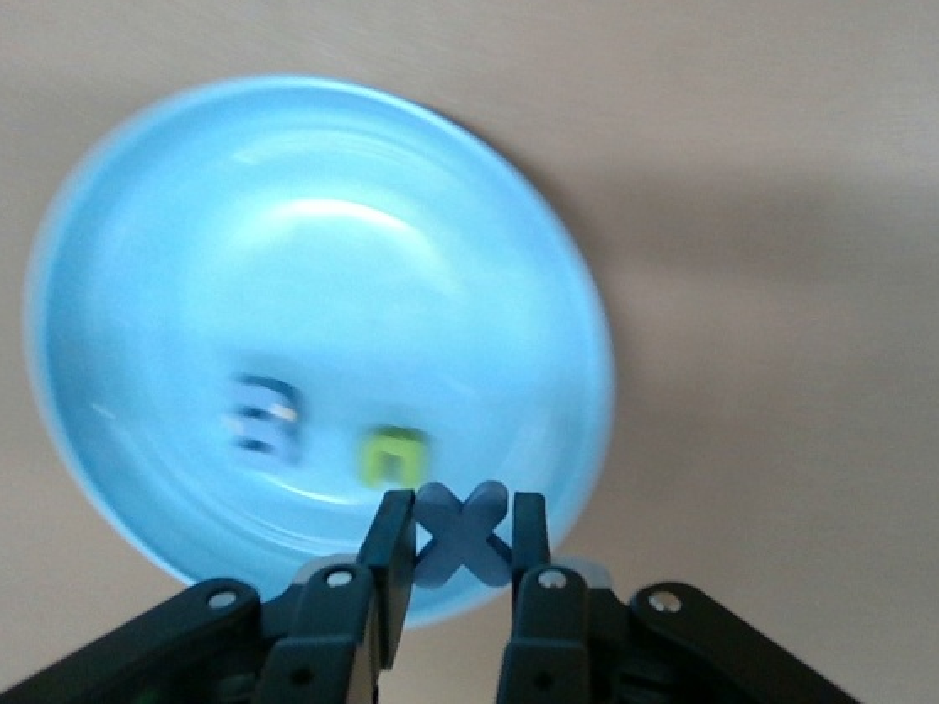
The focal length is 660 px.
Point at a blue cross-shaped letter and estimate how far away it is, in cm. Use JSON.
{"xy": [466, 539], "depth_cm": 15.0}
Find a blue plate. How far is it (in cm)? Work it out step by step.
Position in the image: (307, 304)
Edge pixels: (33, 382), (587, 270)
Span in the image = sqrt((587 - 33)**2 + (382 - 270)**2) = 565 px
Actual span ~ 19.6 cm
Distance from the camera = focal length * actual span / span in the image = 660 * 19.6 / 565 = 22.9 cm
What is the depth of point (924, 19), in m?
0.201
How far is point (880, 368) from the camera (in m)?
0.230
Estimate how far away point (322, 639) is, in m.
0.095
